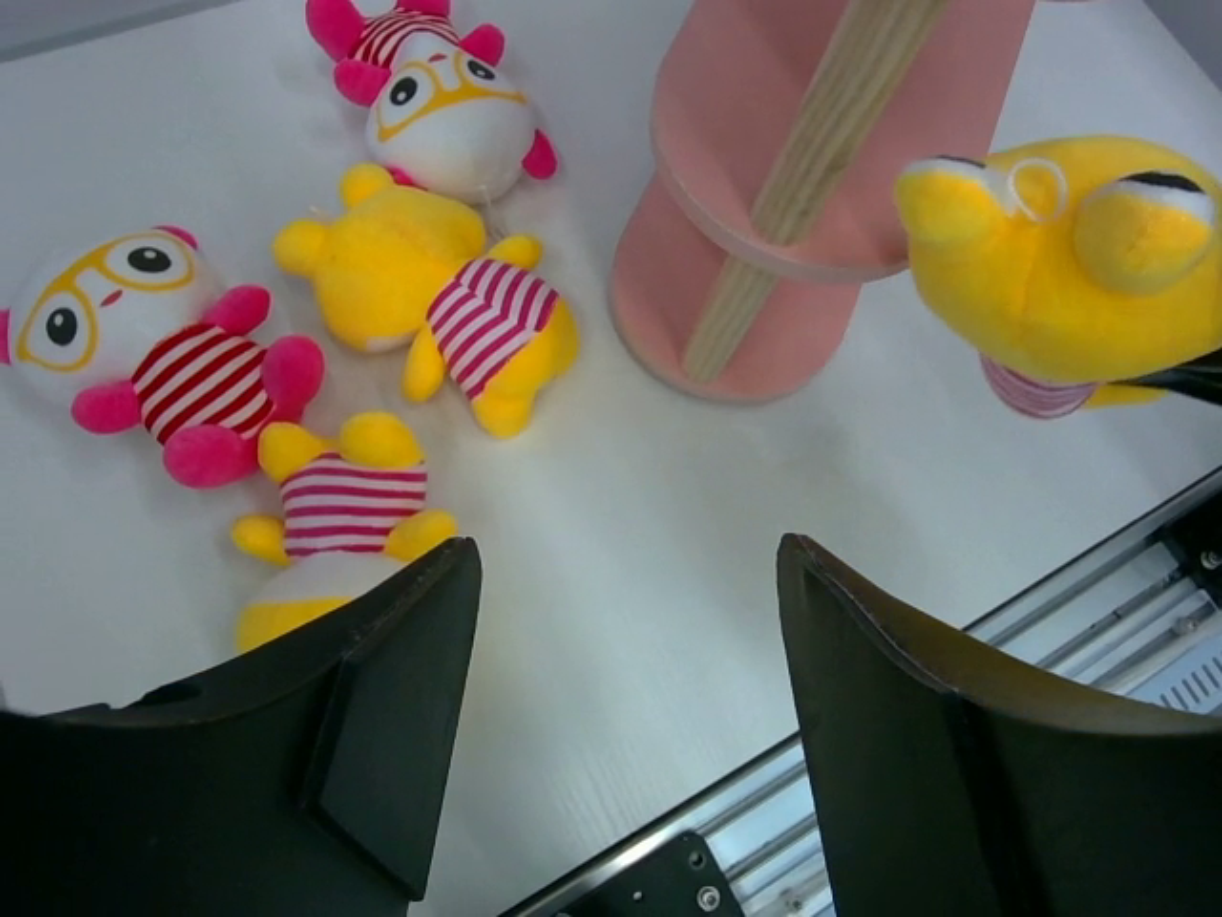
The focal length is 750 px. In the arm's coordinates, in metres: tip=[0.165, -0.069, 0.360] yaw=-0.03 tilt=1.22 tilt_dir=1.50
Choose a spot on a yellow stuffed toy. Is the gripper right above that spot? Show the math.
Yellow stuffed toy: at (1066, 256)
Where the gripper would land: (571, 674)
Offset right in the image ≈ 0.162 m
Offset up in the image ≈ 0.125 m
Image right, in the arm's axes = (cos(yaw), sin(yaw)) = (cos(-0.03), sin(-0.03)) = (1.000, -0.030)
Image up, in the arm's axes = (-sin(yaw), cos(yaw)) = (0.030, 1.000)
Move = offset right · image right + offset up · image up = 0.162 · (1.000, -0.030) + 0.125 · (0.030, 1.000) = (0.166, 0.120) m
Goal = tip + move = (0.165, -0.069) + (0.166, 0.120) = (0.331, 0.051) m
Distance to move = √(0.166² + 0.120²) = 0.205 m
Lined up (within 0.02 m)? 0.205 ≥ 0.02, so no
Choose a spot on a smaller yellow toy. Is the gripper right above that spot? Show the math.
Smaller yellow toy: at (401, 272)
Where the gripper would land: (571, 674)
Offset right in the image ≈ -0.114 m
Offset up in the image ≈ 0.231 m
Image right, in the arm's axes = (cos(yaw), sin(yaw)) = (cos(-0.03), sin(-0.03)) = (1.000, -0.030)
Image up, in the arm's axes = (-sin(yaw), cos(yaw)) = (0.030, 1.000)
Move = offset right · image right + offset up · image up = -0.114 · (1.000, -0.030) + 0.231 · (0.030, 1.000) = (-0.107, 0.234) m
Goal = tip + move = (0.165, -0.069) + (-0.107, 0.234) = (0.058, 0.165) m
Distance to move = √((-0.107)² + 0.234²) = 0.257 m
Lined up (within 0.02 m)? 0.257 ≥ 0.02, so no
